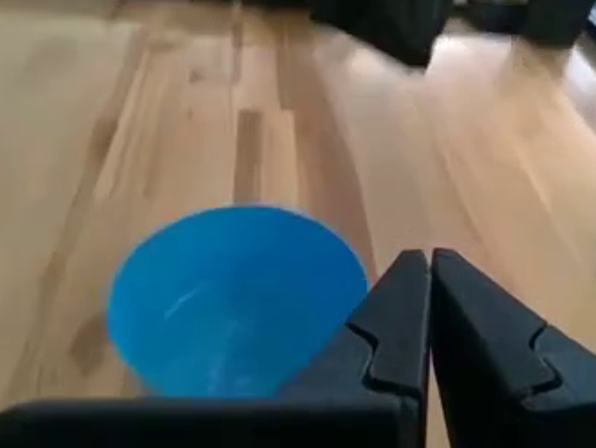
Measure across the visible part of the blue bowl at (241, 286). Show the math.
Actual size ≈ 11.2 cm
Edge pixels: (145, 383), (308, 219)
Size in pixels = √((308 - 145)² + (383 - 219)²) = 231 px
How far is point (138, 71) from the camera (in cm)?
50.5
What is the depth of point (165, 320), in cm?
30.0
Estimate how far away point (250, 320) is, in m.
0.311
